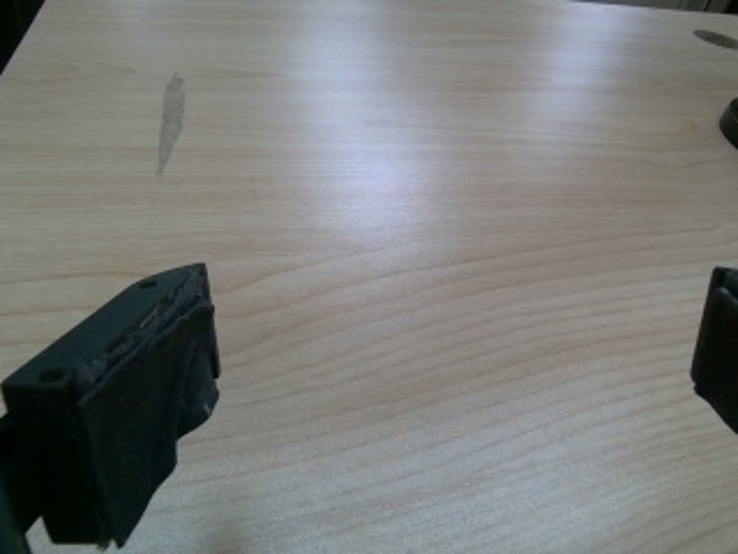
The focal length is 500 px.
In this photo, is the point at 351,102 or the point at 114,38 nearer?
the point at 351,102

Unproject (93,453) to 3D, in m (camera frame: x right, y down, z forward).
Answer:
(-0.033, 0.021, 0.062)

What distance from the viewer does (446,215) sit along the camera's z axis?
0.666 ft

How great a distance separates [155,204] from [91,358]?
0.138m

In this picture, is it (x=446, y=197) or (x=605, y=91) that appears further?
(x=605, y=91)

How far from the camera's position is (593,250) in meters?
0.197

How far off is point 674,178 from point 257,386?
0.232 meters

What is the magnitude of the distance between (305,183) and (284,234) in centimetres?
3.4

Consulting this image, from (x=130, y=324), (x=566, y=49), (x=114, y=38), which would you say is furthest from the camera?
(x=566, y=49)

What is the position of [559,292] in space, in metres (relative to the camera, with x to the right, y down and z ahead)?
(0.069, 0.005, 0.177)

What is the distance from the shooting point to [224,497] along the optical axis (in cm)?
11.6

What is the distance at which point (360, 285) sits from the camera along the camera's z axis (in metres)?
0.169

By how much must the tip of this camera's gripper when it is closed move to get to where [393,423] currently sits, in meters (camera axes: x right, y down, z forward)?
(-0.011, 0.037, 0.023)

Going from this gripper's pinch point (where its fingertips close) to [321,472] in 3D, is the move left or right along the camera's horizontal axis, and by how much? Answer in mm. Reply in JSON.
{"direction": "left", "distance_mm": 29}

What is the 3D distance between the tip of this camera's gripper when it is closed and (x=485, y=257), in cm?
8.1

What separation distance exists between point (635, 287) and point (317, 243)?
121 millimetres

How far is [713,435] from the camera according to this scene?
5.48 inches

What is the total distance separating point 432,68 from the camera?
312 mm

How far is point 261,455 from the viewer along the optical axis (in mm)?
124

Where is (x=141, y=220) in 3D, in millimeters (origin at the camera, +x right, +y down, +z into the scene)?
(-80, -20, 182)

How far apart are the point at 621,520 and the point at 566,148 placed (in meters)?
0.192

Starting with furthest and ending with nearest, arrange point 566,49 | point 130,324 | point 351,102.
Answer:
point 566,49 → point 351,102 → point 130,324

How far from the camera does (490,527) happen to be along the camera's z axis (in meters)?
0.116

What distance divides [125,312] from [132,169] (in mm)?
148

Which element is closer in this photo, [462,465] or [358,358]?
[462,465]

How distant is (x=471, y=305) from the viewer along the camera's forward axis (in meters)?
0.167

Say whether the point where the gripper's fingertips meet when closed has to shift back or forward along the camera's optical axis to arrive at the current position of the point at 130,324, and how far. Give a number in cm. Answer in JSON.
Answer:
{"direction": "back", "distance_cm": 4.0}
